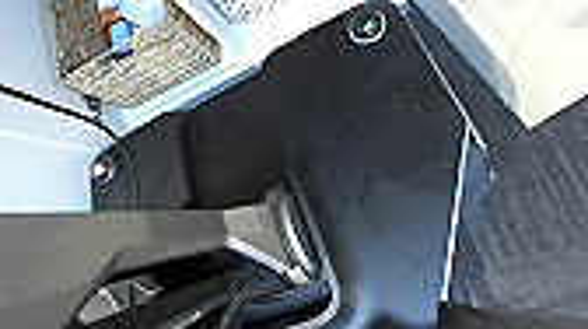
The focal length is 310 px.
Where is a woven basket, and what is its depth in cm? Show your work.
Location: (173, 50)
Edges: (57, 54), (218, 54)
Apparent size = 218 - 57 = 161 px
Actual size: about 37.1 cm
Depth = focal length * actual size / apparent size = 310 * 37.1 / 161 = 71.4 cm
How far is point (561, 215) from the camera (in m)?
0.565
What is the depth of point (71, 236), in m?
0.150
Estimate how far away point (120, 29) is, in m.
0.778
